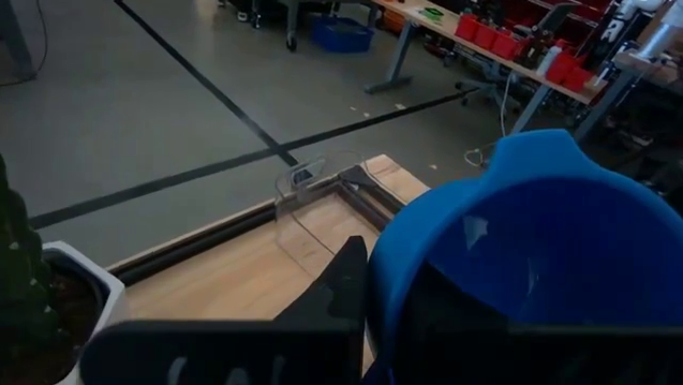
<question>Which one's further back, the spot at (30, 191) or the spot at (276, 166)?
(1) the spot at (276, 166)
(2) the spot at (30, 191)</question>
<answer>1</answer>
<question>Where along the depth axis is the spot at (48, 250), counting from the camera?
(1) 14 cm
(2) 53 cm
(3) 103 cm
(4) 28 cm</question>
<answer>4</answer>
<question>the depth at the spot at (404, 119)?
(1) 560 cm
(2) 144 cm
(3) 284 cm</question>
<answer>3</answer>
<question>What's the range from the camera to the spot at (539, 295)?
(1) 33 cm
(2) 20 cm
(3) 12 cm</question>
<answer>3</answer>
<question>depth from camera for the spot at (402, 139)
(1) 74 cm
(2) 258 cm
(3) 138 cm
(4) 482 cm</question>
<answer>2</answer>
